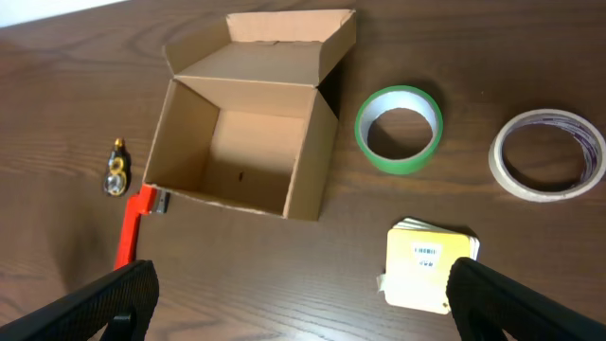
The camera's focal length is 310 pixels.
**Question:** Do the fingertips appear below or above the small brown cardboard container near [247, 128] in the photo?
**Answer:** The fingertips appear below the small brown cardboard container near [247, 128] in the photo.

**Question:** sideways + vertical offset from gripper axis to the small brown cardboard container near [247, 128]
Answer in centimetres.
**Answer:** The in-plane displacement from the gripper axis to the small brown cardboard container near [247, 128] amounts to 7.8 centimetres left and 5.8 centimetres down.

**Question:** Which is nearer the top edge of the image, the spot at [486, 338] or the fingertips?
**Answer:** The fingertips are closer to the top edge than the spot at [486, 338].

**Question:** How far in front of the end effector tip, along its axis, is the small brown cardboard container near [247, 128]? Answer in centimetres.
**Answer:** Still 35.1 centimetres.

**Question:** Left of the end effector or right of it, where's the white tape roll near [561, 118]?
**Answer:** The white tape roll near [561, 118]? right.

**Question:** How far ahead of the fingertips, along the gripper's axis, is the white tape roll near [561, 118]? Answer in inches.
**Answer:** 8.7 inches.

